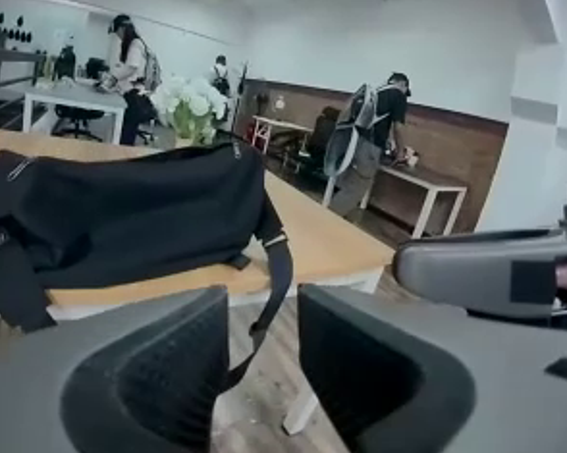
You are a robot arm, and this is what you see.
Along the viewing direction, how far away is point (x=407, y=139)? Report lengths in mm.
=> 3056 millimeters
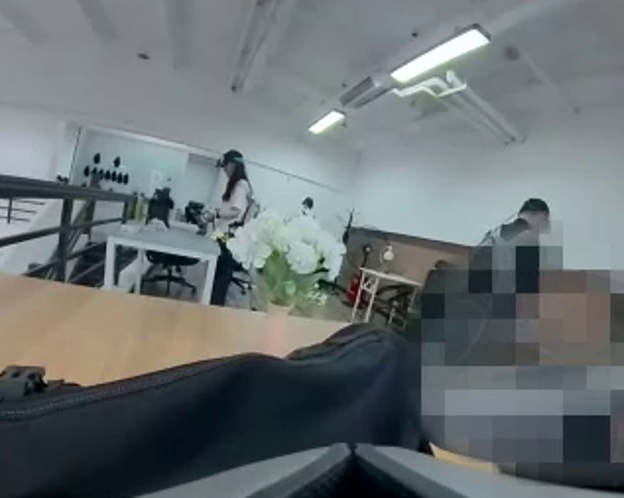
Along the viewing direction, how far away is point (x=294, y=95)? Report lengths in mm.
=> 5124 millimeters
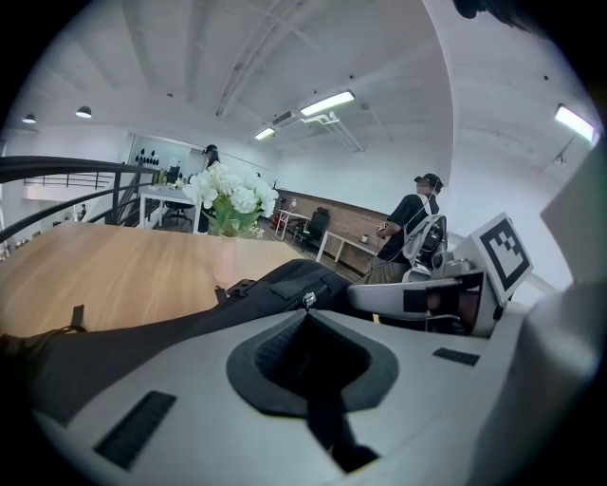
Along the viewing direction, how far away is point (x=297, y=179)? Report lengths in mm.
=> 4281 millimeters
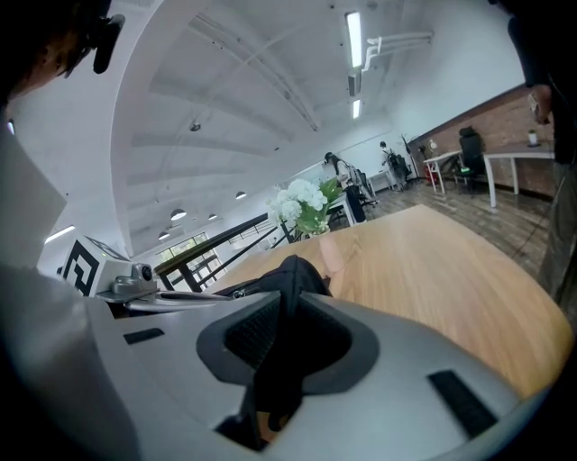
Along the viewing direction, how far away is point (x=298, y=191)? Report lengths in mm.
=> 293 millimeters
